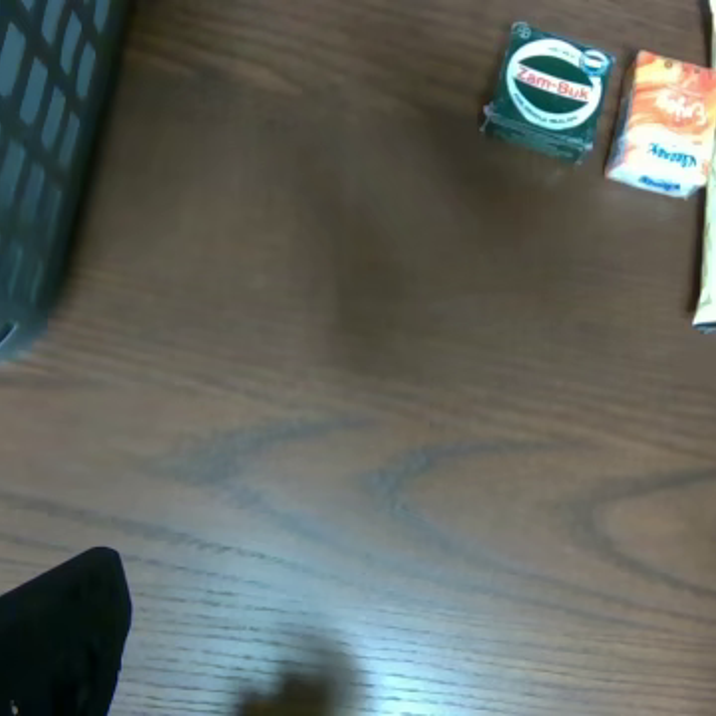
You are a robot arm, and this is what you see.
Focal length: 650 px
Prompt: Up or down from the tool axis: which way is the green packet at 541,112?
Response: Up.

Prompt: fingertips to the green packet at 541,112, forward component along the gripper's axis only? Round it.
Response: About 31 centimetres.

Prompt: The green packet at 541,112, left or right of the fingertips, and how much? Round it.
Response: Right 6 centimetres.

